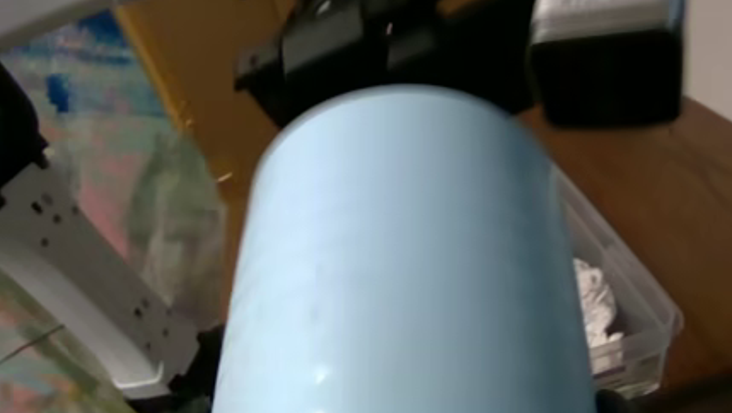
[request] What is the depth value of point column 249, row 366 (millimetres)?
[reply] Roughly 80 millimetres
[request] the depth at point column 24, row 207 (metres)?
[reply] Roughly 0.362 metres
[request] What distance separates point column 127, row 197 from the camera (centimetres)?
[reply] Roughly 105.5 centimetres
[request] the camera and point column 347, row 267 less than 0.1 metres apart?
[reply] Yes
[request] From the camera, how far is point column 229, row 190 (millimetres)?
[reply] Roughly 1015 millimetres
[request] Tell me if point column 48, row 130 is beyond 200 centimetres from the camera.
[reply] No
